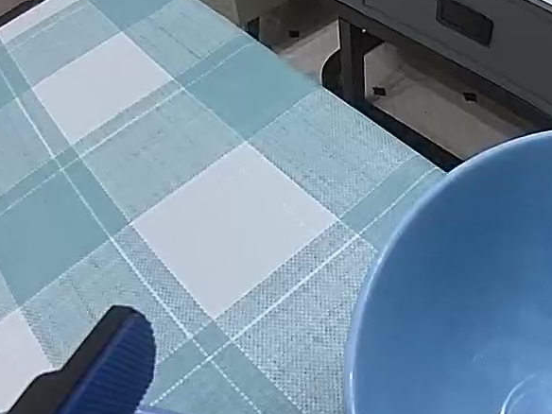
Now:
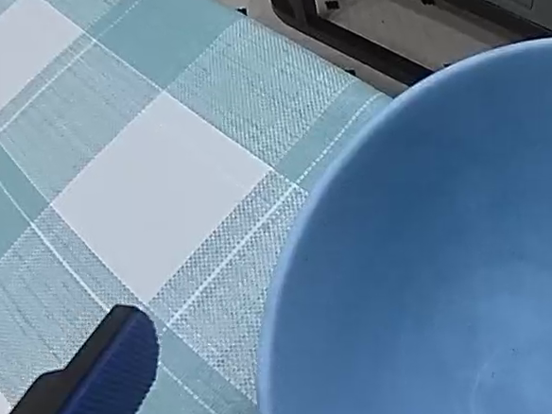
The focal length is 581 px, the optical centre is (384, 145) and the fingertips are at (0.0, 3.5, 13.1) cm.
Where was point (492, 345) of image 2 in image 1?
[522, 378]
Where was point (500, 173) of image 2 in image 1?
[546, 234]
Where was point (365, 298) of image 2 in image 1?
[420, 336]
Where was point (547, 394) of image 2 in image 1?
out of view
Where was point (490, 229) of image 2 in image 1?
[531, 279]
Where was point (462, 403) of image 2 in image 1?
out of view
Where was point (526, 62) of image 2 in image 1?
out of view
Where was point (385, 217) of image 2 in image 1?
[441, 268]
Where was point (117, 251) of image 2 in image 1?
[190, 272]
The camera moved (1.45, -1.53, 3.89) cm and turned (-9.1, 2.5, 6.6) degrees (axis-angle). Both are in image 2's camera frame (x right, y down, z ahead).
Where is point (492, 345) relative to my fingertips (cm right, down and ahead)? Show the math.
Same point in image 1: (522, 378)
Lens distortion: too large to triangulate
Depth ≈ 17.4 cm
Right of the camera ≈ 3.4 cm
Down from the camera ≈ 6.3 cm
Offset = (right, down, depth) - fingertips = (3.4, 6.3, 17.4) - (0.0, 3.5, 13.1) = (3.4, 2.8, 4.3) cm
Between the fingers? no
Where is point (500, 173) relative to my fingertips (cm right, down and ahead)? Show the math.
Same point in image 1: (546, 234)
Lens distortion: small
Without the rotation = (546, 234) rotated by (9.1, -2.5, -6.6) degrees = (521, 123)
Shift in y = 123 - 173 = -50 px
Pixels from centre = 123 - 145 = -22 px
Depth = (focal length · move down - pixels from centre · move ahead) / shift = (581 · (-1.53) - (-22) · 3.89) / (-50) = (-888.93 - (-85.58)) / (-50) = -803.35 / (-50) = 16.1 cm
Right of the camera = (x - centre x) · depth / focal length = (500 - 384) · 16.1 / 581 = 3.2 cm
Down from the camera = (y - centre y) · depth / focal length = (173 - 145) · 16.1 / 581 = 0.8 cm
Offset = (right, down, depth) - fingertips = (3.2, 0.8, 16.1) - (0.0, 3.5, 13.1) = (3.2, -2.7, 3.0) cm
Between the fingers? no
